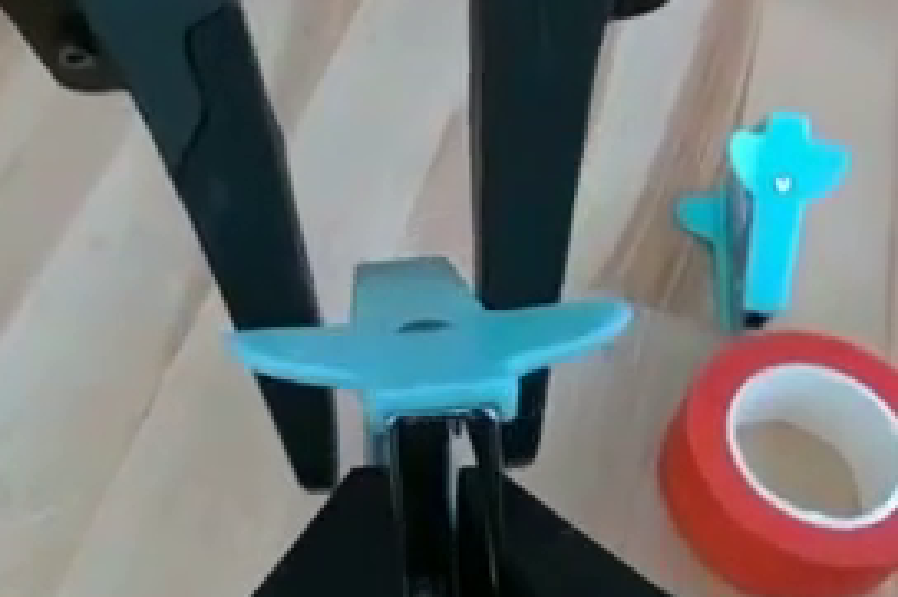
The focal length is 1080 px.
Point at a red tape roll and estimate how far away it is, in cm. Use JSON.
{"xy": [807, 559], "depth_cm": 23.2}
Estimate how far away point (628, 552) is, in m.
0.256
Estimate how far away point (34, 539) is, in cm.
25.2
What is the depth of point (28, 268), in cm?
29.6
